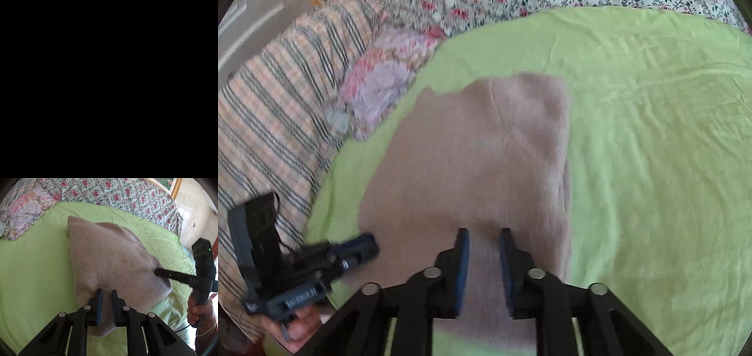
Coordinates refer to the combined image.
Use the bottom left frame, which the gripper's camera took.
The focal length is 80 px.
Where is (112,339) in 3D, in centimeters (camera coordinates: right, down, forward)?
(0.9, 11.8, 10.8)

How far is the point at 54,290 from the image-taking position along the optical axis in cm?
13.2

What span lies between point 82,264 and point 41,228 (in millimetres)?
292

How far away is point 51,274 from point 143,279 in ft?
0.620

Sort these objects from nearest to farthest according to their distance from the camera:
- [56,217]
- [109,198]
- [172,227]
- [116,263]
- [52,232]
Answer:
[116,263] → [52,232] → [56,217] → [109,198] → [172,227]

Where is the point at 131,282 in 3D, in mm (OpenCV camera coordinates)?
(41, 22, 141)

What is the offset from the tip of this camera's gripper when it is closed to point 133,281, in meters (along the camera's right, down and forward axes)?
(0.046, -0.014, 0.012)

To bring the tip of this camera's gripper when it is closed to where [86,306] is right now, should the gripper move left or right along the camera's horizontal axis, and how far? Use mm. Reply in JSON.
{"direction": "left", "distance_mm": 21}

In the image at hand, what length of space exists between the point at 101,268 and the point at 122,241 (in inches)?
4.15

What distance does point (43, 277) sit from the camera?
0.452 feet

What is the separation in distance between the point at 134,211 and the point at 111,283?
657mm

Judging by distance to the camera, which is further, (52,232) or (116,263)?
(52,232)

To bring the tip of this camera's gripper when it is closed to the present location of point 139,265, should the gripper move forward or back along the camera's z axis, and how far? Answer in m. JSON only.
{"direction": "forward", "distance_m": 0.034}

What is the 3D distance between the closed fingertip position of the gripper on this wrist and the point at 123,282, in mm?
30

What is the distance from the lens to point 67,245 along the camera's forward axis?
0.214 meters

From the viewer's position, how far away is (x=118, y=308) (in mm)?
78

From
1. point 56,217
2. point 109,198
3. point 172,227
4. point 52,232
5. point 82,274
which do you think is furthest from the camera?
point 172,227

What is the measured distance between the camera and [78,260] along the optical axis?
13.5cm

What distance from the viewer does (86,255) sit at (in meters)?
0.140

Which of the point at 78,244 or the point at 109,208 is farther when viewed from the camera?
the point at 109,208

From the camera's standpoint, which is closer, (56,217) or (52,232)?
(52,232)

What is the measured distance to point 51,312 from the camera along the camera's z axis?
105 mm

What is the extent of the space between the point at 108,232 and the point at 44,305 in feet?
0.709

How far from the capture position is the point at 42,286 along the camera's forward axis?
126 mm

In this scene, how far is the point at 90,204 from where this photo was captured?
42.9 centimetres

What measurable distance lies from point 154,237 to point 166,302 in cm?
46.6

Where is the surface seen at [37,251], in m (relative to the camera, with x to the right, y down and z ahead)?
(-0.198, -0.053, 0.169)
